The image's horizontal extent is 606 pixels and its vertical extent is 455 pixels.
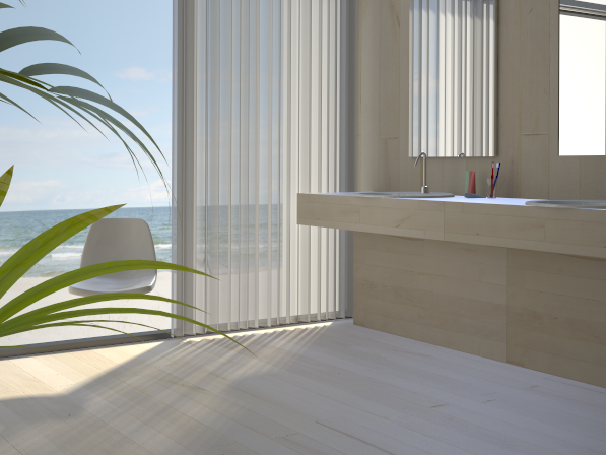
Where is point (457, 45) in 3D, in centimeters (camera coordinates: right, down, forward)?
(81, -95, 463)

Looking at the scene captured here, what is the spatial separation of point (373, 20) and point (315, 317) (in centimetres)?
177

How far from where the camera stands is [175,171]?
15.5 feet

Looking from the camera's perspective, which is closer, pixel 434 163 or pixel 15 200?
pixel 434 163

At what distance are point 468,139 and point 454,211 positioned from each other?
2.46 ft

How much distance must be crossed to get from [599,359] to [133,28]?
12.2 meters

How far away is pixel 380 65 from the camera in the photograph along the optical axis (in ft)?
17.1

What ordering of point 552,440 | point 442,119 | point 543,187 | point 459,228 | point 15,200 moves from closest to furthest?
point 552,440, point 459,228, point 543,187, point 442,119, point 15,200

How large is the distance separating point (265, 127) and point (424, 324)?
1.38m

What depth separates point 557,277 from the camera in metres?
4.01

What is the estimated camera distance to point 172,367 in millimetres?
4198

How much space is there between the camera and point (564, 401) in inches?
142

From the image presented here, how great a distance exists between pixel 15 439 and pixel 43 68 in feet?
8.51

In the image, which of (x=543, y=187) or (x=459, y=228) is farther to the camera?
(x=543, y=187)

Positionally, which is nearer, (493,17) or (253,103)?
(493,17)

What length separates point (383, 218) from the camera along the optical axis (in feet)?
14.4

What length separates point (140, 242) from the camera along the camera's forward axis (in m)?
4.34

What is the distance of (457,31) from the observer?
4.63 metres

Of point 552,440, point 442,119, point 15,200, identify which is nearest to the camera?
point 552,440

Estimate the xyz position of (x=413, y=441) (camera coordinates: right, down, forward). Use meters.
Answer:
(0.38, 0.72, 3.11)

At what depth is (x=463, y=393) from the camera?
12.3 feet

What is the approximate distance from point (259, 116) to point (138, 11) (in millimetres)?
10439

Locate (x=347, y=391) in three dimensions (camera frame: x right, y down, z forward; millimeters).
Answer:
(185, 674, 3766)
